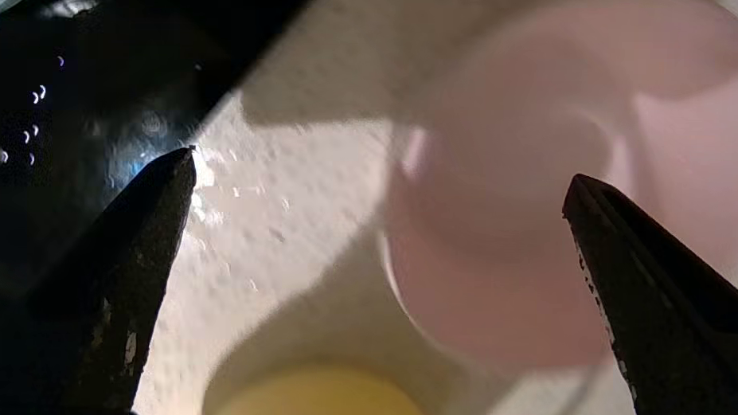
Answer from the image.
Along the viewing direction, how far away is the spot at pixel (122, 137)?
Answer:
15.7 centimeters
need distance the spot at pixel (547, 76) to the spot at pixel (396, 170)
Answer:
5.8 centimeters
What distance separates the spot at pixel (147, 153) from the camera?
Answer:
16.1 centimeters
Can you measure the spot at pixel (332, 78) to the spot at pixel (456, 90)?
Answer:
4.1 centimeters
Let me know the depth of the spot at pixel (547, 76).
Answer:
17.5 centimeters
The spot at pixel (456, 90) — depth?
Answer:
17.1 centimeters
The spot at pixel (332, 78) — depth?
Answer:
16.4 centimeters
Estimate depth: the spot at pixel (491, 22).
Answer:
16.6 centimeters
